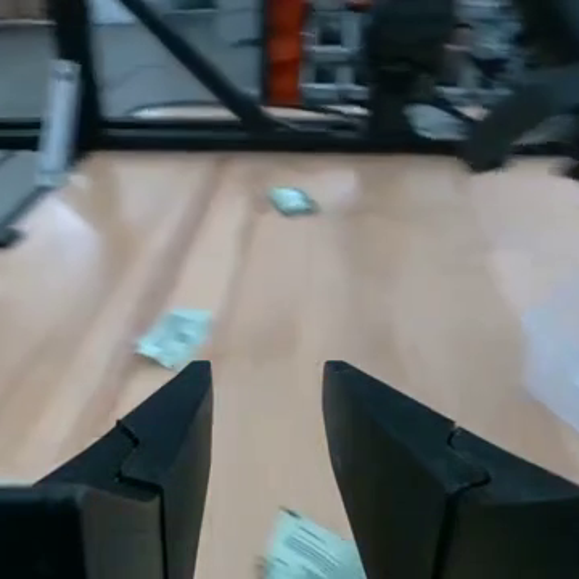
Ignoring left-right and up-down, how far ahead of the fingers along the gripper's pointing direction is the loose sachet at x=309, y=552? 7.2 centimeters
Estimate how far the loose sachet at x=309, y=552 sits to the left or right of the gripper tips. 3.0 centimeters right
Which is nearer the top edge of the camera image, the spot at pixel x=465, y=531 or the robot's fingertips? the robot's fingertips
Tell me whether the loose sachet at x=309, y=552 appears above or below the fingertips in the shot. below
